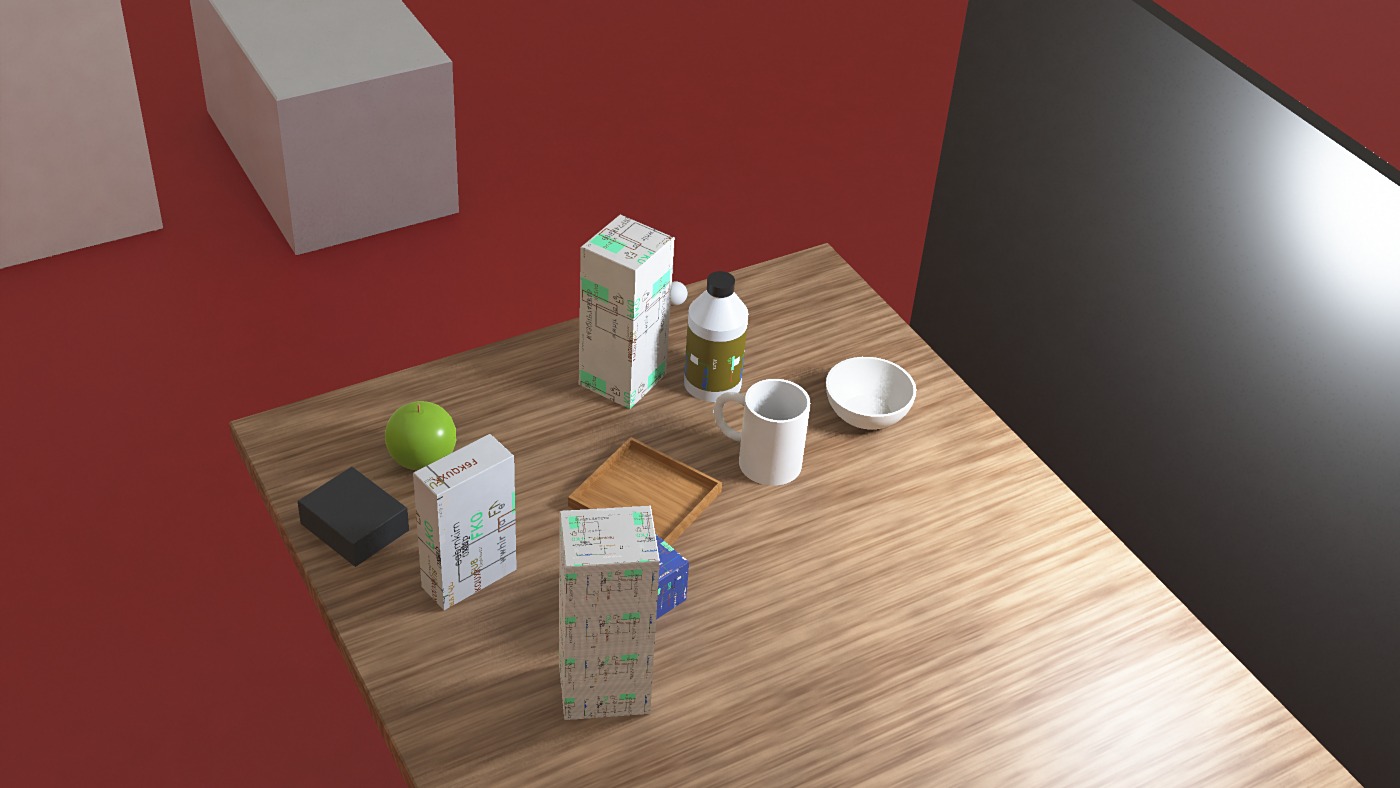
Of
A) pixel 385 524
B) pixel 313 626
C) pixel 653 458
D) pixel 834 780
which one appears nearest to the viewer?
pixel 834 780

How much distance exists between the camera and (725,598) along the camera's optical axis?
1663 mm

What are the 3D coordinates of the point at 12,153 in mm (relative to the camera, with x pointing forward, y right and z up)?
(3241, -1320, 462)

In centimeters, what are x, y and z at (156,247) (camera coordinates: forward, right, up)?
(346.6, -111.6, 30.1)

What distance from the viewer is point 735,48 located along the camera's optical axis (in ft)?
13.779

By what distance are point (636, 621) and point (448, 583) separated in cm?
23.7

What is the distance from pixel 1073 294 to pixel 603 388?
0.567 m

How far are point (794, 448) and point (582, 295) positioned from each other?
279 mm

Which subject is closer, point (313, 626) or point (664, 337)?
point (664, 337)

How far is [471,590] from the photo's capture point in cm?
164.2

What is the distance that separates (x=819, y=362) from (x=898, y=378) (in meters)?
0.104

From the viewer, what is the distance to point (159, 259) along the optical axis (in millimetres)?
3437

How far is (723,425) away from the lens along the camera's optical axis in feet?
5.912

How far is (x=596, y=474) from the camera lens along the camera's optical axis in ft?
5.790

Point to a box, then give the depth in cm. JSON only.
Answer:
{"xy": [466, 520], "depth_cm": 157.5}

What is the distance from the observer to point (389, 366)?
323.3 centimetres

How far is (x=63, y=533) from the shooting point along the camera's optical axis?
112.79 inches

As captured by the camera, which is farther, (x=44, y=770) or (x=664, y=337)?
(x=44, y=770)
